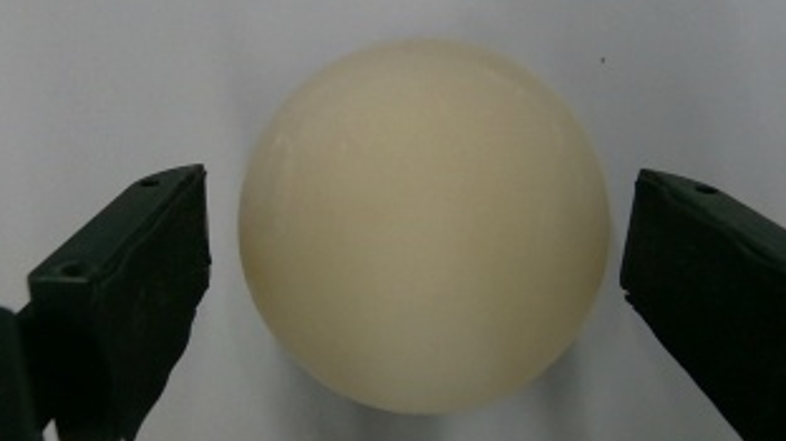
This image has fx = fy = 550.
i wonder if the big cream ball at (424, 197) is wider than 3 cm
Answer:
Yes.
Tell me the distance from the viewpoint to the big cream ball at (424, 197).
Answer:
Approx. 8.9 cm.
